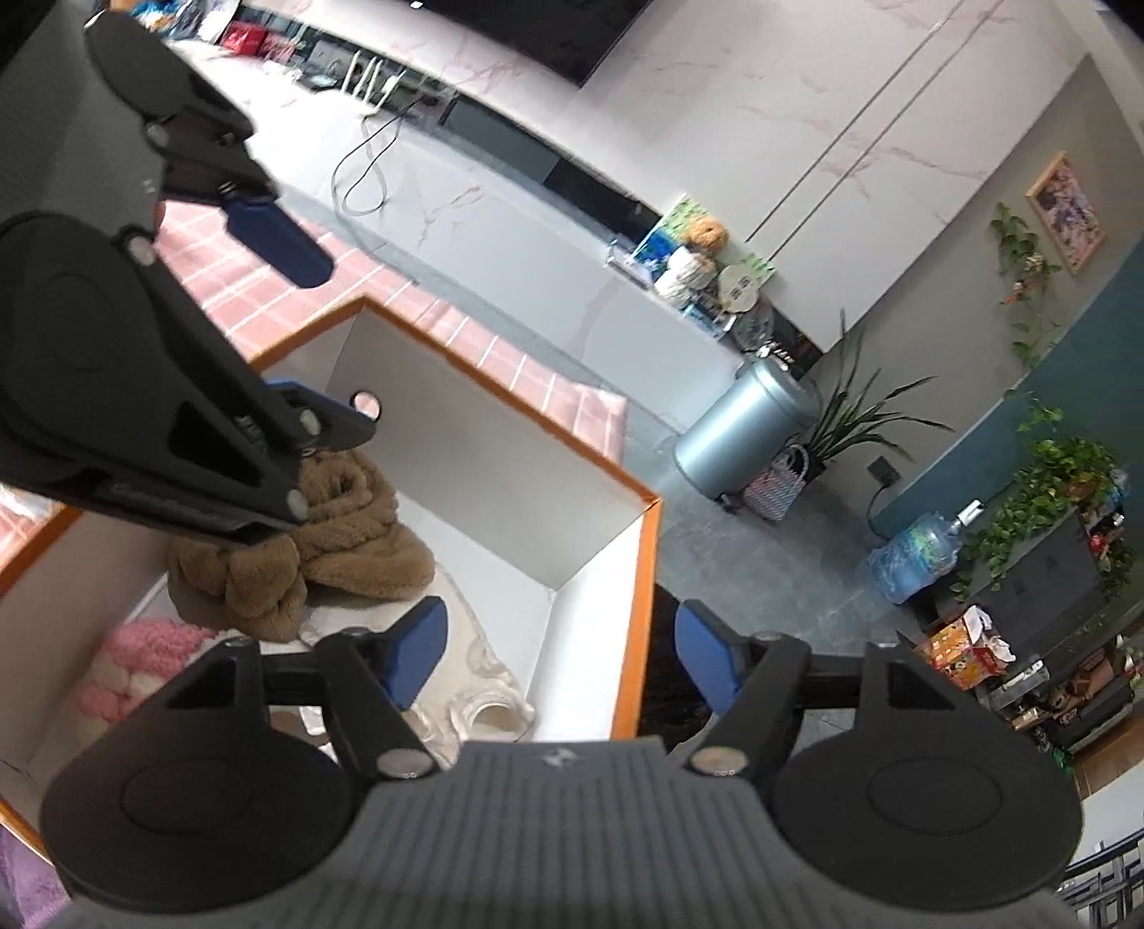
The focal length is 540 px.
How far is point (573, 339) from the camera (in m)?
1.564
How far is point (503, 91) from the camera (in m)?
1.346
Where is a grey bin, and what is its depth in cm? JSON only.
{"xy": [733, 443], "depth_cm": 145.3}
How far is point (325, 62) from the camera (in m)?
1.284
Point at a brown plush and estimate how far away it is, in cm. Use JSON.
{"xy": [705, 234], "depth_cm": 143.9}
